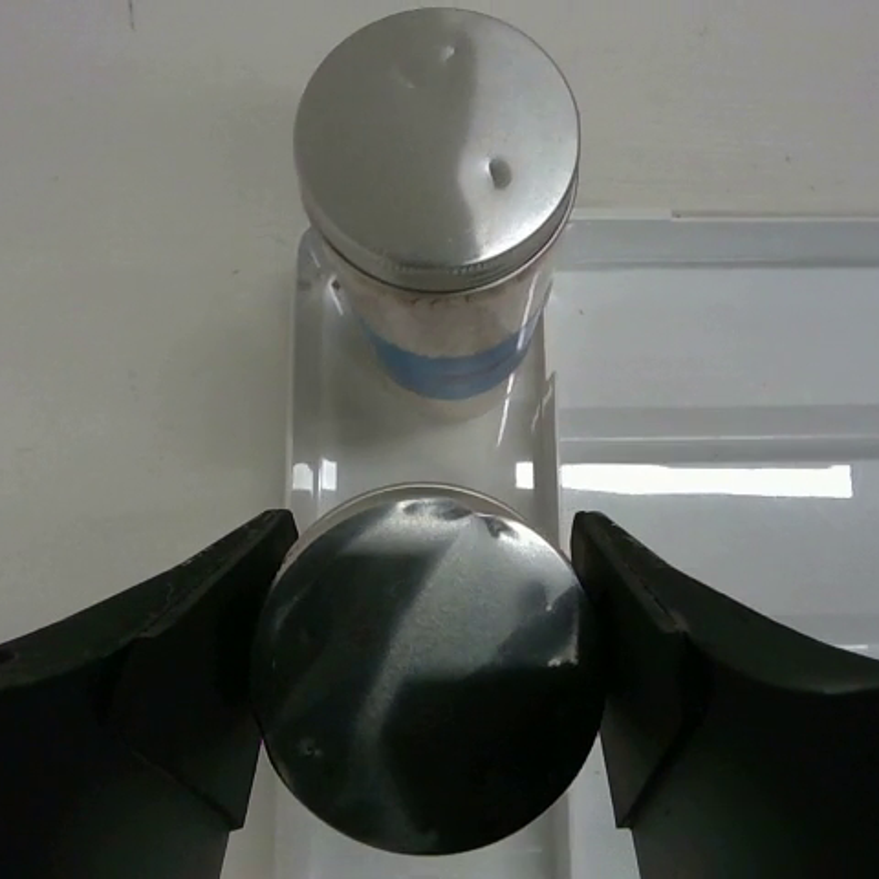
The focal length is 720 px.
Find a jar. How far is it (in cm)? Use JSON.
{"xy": [438, 119], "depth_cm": 14.1}
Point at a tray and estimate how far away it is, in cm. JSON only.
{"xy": [804, 403], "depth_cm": 28.4}
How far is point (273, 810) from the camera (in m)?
0.265
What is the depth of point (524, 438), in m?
0.284
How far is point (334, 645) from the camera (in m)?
0.112
